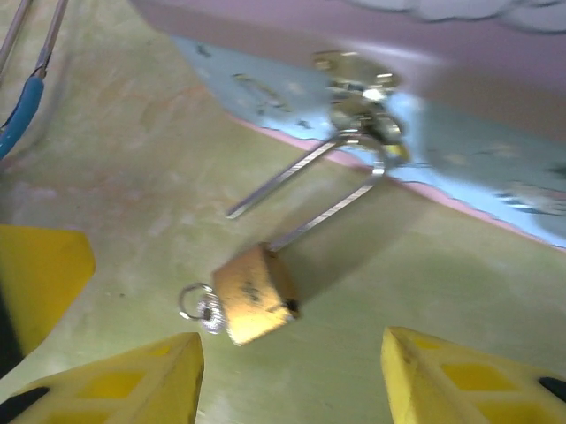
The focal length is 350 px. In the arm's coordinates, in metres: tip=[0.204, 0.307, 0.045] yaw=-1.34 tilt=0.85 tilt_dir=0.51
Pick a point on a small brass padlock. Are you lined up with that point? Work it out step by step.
Small brass padlock: pixel (252, 296)
Where the gripper would land if lowered vertically: (321, 346)
Error right in the image ≈ -0.020 m
Error up in the image ≈ 0.017 m
Image right, in the arm's axes = (cos(yaw), sin(yaw)) = (cos(-1.34), sin(-1.34)) = (0.229, -0.973)
Image up, in the arm's axes = (-sin(yaw), cos(yaw)) = (0.973, 0.229)
Move = error right * image right + error up * image up = -0.020 * (0.229, -0.973) + 0.017 * (0.973, 0.229) = (0.012, 0.023) m
New position = tip + move = (0.204, 0.307) + (0.012, 0.023) = (0.216, 0.330) m
Length of the move = sqrt(0.012^2 + 0.023^2) = 0.026 m
Lined up (within 0.02 m)? 0.026 >= 0.02, so no
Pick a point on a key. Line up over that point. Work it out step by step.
Key: pixel (209, 311)
Where the gripper would land if lowered vertically: (321, 346)
Error right in the image ≈ -0.046 m
Error up in the image ≈ 0.014 m
Image right, in the arm's axes = (cos(yaw), sin(yaw)) = (cos(-1.34), sin(-1.34)) = (0.229, -0.973)
Image up, in the arm's axes = (-sin(yaw), cos(yaw)) = (0.973, 0.229)
Move = error right * image right + error up * image up = -0.046 * (0.229, -0.973) + 0.014 * (0.973, 0.229) = (0.003, 0.048) m
New position = tip + move = (0.204, 0.307) + (0.003, 0.048) = (0.207, 0.355) m
Length of the move = sqrt(0.003^2 + 0.048^2) = 0.048 m
Lined up already (within 0.02 m)? 0.048 >= 0.02, so no
